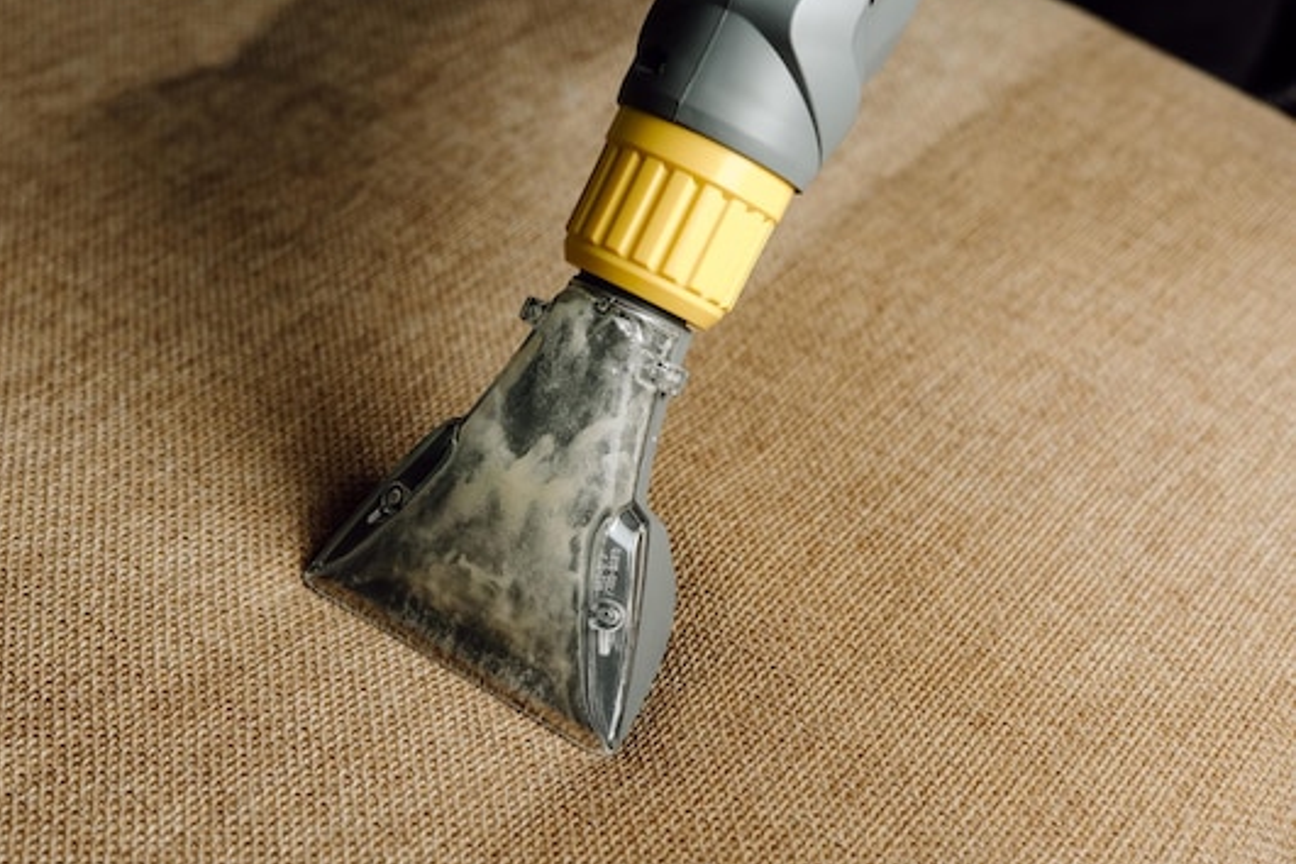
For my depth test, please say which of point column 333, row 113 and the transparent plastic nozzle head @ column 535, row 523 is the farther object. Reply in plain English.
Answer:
Measured from the camera, the farther of point column 333, row 113 and the transparent plastic nozzle head @ column 535, row 523 is point column 333, row 113.
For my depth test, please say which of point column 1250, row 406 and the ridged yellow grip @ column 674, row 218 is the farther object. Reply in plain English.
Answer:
Measured from the camera, the farther of point column 1250, row 406 and the ridged yellow grip @ column 674, row 218 is point column 1250, row 406.
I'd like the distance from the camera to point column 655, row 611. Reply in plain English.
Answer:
The distance between the lens and point column 655, row 611 is 67.2 cm.
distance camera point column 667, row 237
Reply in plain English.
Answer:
The range from the camera to point column 667, row 237 is 64.3 cm.
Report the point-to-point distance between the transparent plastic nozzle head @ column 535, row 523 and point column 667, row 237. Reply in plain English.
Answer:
Measured point to point, the transparent plastic nozzle head @ column 535, row 523 and point column 667, row 237 are 9.0 cm apart.
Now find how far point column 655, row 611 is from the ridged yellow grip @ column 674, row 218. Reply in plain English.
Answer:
Between the ridged yellow grip @ column 674, row 218 and point column 655, row 611, the distance is 11.6 cm.
